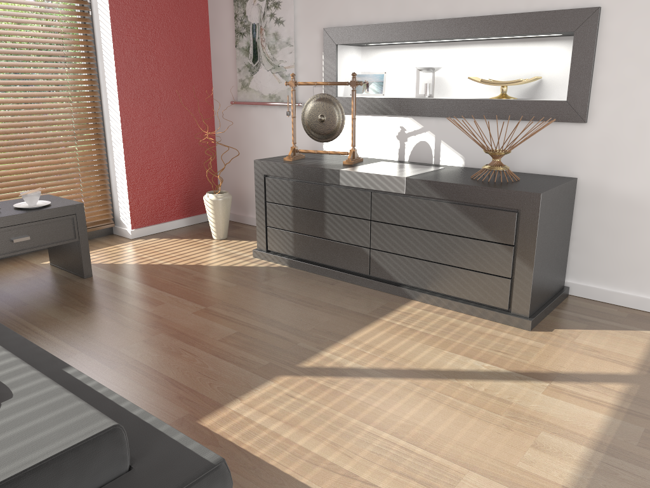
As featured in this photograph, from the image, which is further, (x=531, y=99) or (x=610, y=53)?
(x=531, y=99)

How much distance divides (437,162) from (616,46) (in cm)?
104

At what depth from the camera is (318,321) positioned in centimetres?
257

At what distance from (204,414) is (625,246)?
6.83 ft

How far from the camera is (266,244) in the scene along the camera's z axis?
11.3ft

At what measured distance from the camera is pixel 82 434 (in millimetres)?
1234

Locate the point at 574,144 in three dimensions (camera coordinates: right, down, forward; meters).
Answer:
(1.21, -0.48, 2.73)

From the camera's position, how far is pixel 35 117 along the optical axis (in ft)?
11.4

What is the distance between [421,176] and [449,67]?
0.95 m

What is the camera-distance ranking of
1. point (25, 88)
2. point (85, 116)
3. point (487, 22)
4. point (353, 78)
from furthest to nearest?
1. point (85, 116)
2. point (25, 88)
3. point (353, 78)
4. point (487, 22)

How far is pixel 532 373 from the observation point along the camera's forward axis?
82.8 inches

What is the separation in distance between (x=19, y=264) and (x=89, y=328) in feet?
4.03

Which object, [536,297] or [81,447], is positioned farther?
[536,297]

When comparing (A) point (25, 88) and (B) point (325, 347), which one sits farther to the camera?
(A) point (25, 88)

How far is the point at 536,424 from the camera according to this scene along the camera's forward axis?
5.88ft

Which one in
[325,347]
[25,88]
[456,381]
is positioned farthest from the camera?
[25,88]

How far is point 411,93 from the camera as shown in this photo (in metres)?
3.50

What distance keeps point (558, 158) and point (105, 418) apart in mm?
2382

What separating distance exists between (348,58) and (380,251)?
139cm

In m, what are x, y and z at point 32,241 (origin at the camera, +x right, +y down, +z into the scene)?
(-1.50, -0.01, 2.89)

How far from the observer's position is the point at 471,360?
2.21m

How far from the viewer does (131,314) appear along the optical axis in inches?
104

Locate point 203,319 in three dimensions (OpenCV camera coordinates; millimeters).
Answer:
(-561, 347, 2599)
